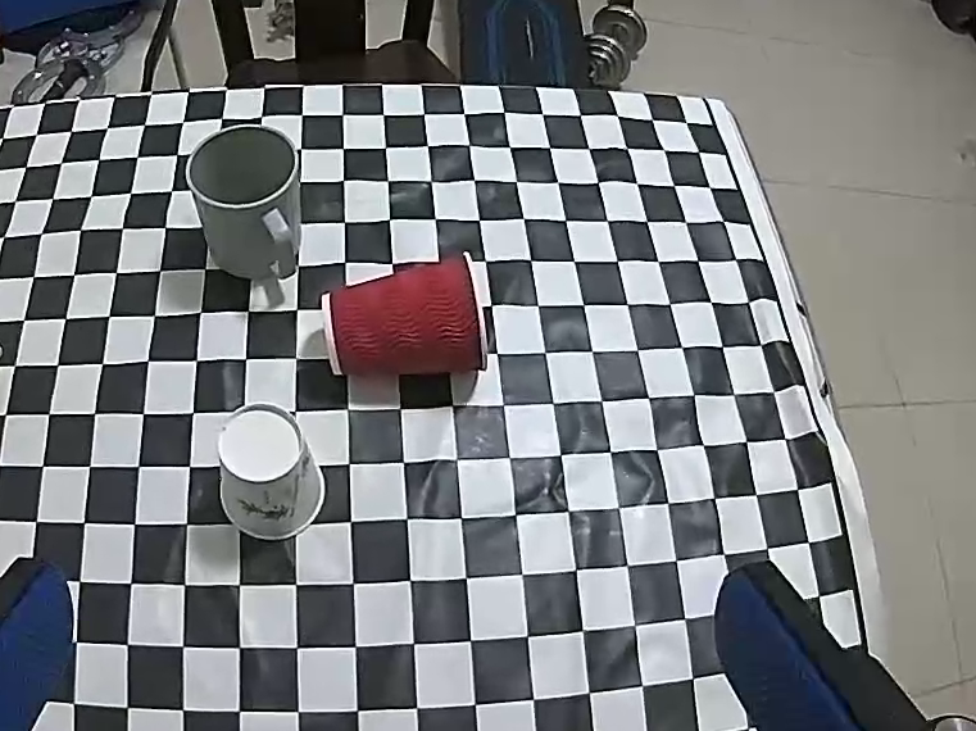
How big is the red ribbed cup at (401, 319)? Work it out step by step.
True size ≈ 10.7 cm
Opposite edges: (326, 327), (482, 311)
Size in the image = √((482 - 326)² + (327 - 311)²) = 157 px
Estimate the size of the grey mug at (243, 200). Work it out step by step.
True size ≈ 12.0 cm
Opposite edges: (240, 123), (247, 277)
Size in the image = √((247 - 240)² + (277 - 123)²) = 154 px
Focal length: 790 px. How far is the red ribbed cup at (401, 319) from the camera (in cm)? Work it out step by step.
Distance from the camera = focal length · true size / size in the image = 790 · 10.7 / 157 = 53.8 cm
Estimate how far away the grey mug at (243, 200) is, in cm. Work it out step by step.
Distance from the camera = focal length · true size / size in the image = 790 · 12.0 / 154 = 61.6 cm
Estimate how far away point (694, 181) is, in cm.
70.7
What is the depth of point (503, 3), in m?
1.711
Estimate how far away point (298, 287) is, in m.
0.631
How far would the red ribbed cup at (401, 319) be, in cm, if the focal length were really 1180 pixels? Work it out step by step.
Distance from the camera = focal length · true size / size in the image = 1180 · 10.7 / 157 = 80.4 cm
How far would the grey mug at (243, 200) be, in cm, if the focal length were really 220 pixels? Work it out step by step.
Distance from the camera = focal length · true size / size in the image = 220 · 12.0 / 154 = 17.1 cm
